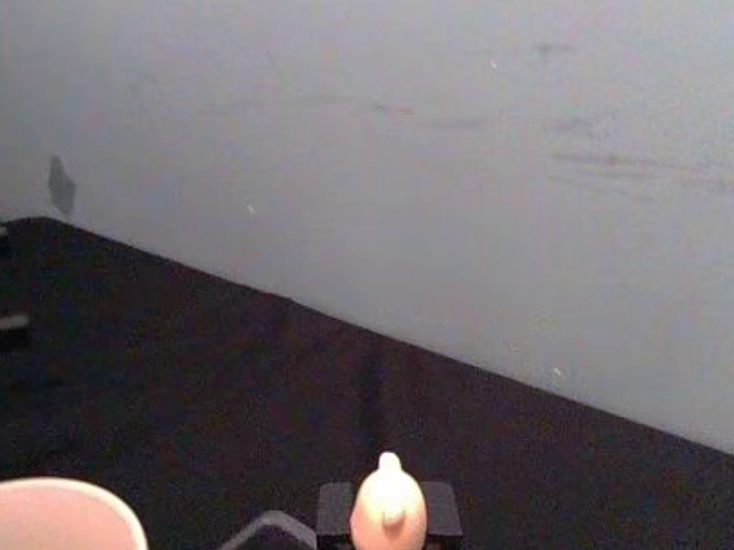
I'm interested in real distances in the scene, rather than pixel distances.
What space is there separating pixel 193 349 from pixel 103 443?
115 mm

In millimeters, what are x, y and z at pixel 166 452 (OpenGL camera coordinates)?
(-127, -112, -443)

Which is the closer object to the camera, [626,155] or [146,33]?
[626,155]

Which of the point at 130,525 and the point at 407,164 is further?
the point at 407,164

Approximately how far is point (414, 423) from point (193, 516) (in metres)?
0.145

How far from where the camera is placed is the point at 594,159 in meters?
0.402

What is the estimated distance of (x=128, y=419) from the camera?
18.82 inches

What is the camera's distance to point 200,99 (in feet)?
1.967

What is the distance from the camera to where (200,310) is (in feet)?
1.997

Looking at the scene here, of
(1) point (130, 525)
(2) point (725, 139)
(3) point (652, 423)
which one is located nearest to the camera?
(1) point (130, 525)

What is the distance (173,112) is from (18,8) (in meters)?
0.254

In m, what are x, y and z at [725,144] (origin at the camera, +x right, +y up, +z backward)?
(0.179, 0.065, -0.356)

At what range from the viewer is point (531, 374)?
0.490 metres

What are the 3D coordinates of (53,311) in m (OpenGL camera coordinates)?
(-0.286, -0.034, -0.637)

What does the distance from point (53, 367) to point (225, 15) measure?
30.5 centimetres

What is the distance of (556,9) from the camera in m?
0.384

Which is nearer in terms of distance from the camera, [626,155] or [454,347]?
[626,155]

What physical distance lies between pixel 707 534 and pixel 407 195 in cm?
27.5

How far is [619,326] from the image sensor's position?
17.02 inches

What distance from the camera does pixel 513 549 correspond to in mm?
356

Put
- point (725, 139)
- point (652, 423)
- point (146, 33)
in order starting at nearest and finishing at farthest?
point (725, 139)
point (652, 423)
point (146, 33)

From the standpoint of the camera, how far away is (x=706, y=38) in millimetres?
344

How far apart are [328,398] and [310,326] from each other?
3.98 inches
